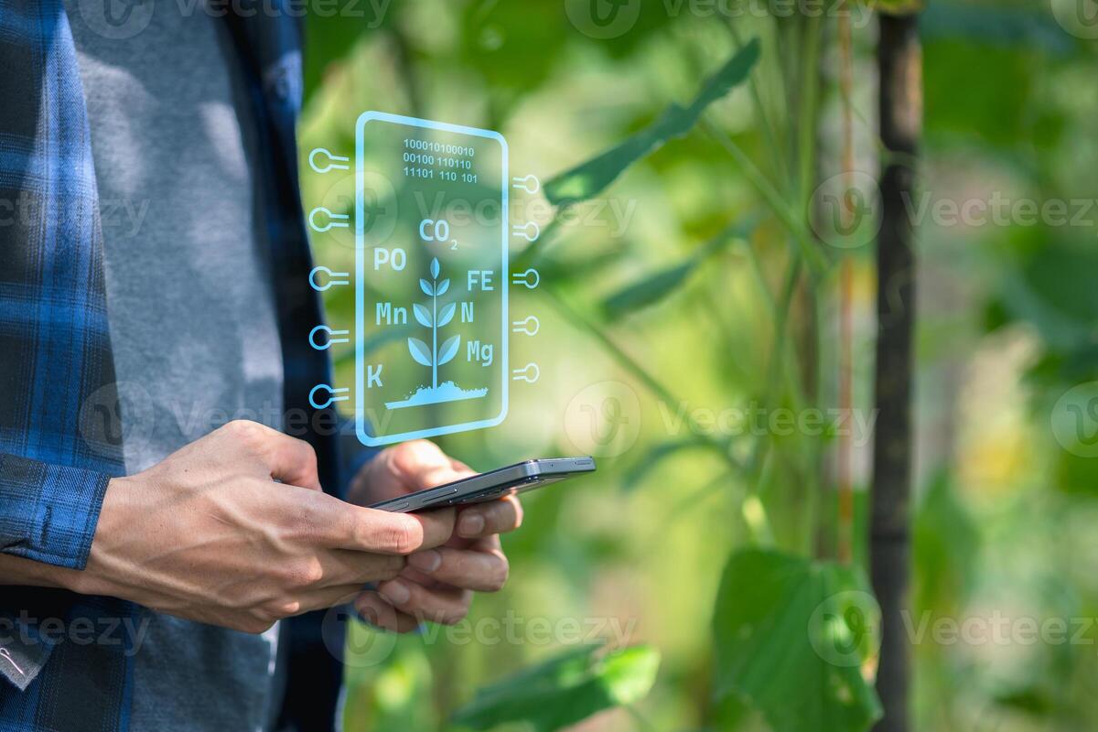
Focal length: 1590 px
**Question:** Who is nearer to the camera, the shirt cuff near (46, 511) or the green leaf near (799, 649)?
**Answer:** The shirt cuff is the nearer one.

**Question:** Now find how far the black smartphone near (491, 483) is from the green leaf near (799, 649). No need to be exact.
**Answer:** I'd say 0.34 meters.

